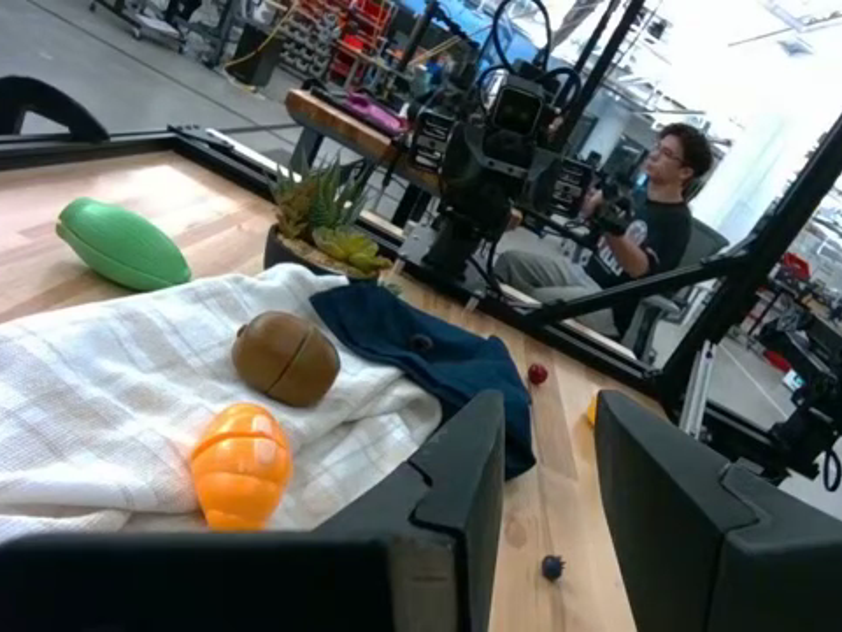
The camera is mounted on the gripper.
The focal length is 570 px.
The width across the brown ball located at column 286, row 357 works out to 6.7 cm.
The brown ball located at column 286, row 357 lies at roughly 35.4 cm from the camera.
